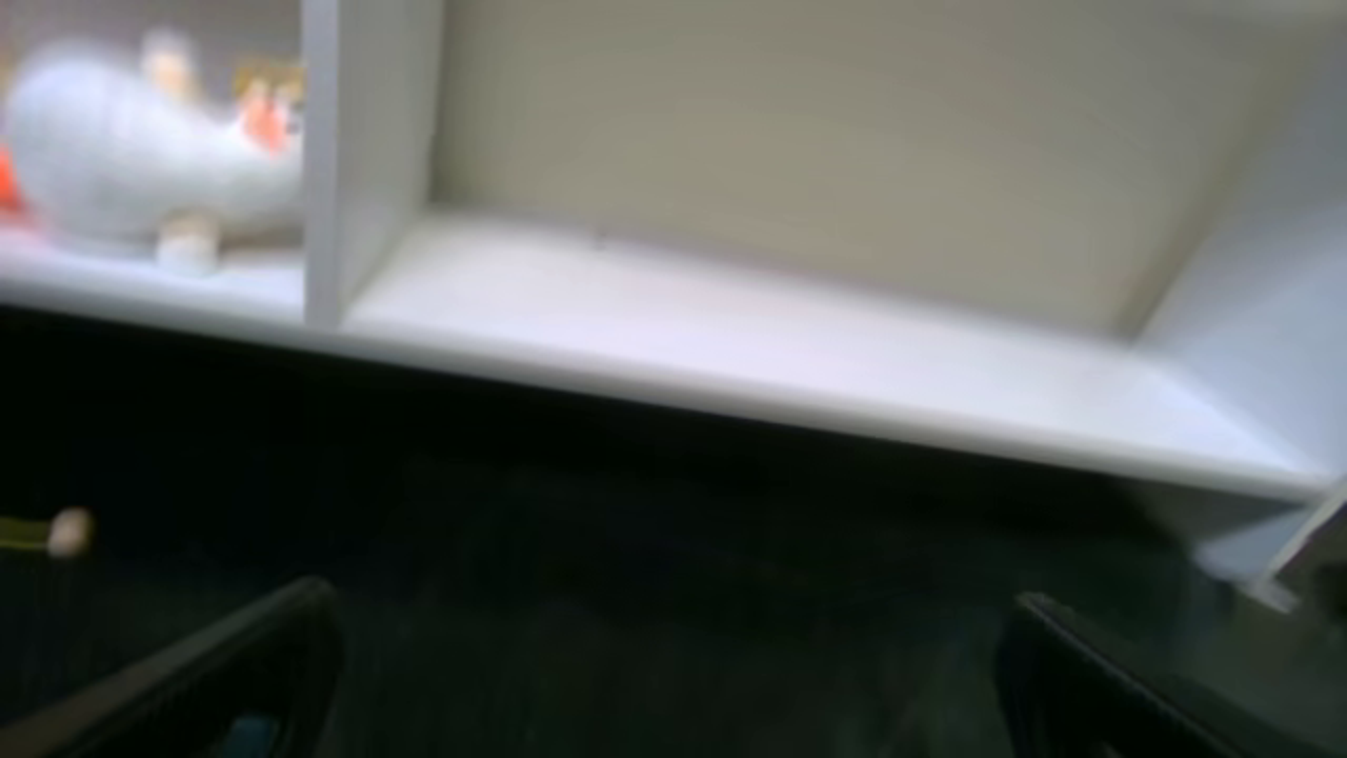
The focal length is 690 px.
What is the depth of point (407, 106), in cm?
36.1
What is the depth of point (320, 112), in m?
0.259
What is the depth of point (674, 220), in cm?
48.9
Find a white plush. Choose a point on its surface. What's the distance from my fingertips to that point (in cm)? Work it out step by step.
Where the fingertips would meet: at (672, 597), depth ≈ 9.9 cm
White plush: at (129, 156), depth ≈ 27.9 cm
Ahead = object depth - fingertip depth = 27.9 - 9.9 = 18.0 cm
Right of the fingertips ≈ -22.1 cm
Down from the fingertips ≈ -12.4 cm
Distance = √(ahead² + right² + down²) = √(18.0² + (-22.1)² + (-12.4)²) = 31.1 cm
